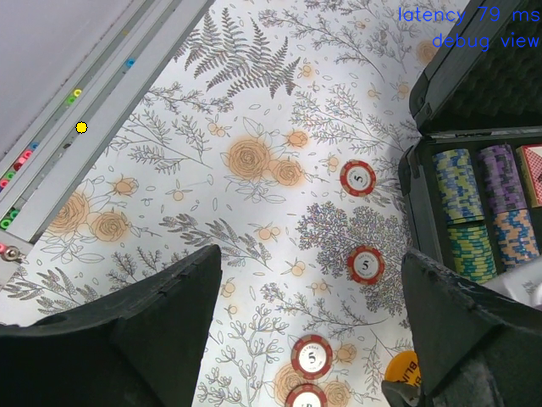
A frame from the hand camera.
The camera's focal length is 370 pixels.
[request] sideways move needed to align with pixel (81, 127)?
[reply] About 230 millimetres left, I think.
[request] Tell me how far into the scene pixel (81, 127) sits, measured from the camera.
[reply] Looks like 358 millimetres.
